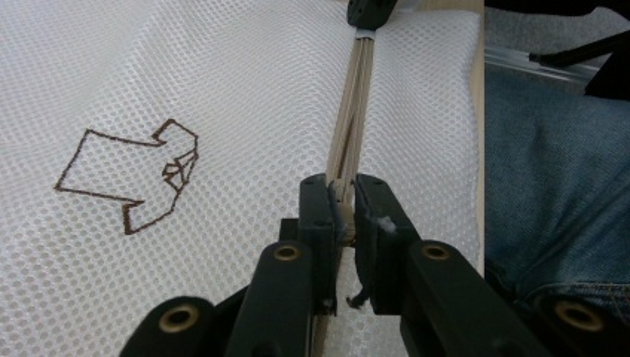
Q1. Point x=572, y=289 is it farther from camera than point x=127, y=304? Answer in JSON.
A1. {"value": true}

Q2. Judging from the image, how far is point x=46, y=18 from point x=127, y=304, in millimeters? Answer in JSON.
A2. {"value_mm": 195}

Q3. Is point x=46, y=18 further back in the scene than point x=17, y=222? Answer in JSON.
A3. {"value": true}

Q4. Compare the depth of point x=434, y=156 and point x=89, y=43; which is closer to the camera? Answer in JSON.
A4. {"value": "point x=434, y=156"}

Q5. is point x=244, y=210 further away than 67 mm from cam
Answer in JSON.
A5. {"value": true}

